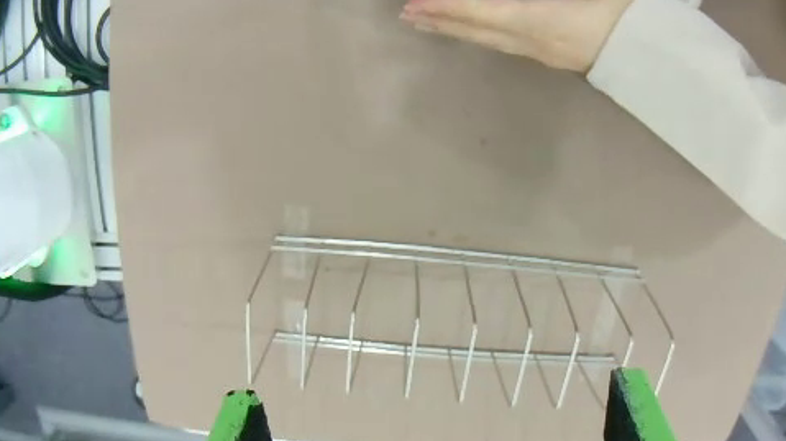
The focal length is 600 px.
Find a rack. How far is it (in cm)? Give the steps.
Pixel: (486, 318)
Opposite edges: (247, 309), (672, 342)
Span in pixels = √((672 − 247)² + (342 − 309)²) = 426 px
Actual span ≈ 37.9 cm
Depth = focal length × actual span ÷ span in pixels = 600 × 37.9 ÷ 426 = 53.4 cm
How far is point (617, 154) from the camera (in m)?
0.45
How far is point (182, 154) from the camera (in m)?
0.43
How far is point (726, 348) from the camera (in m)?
0.53
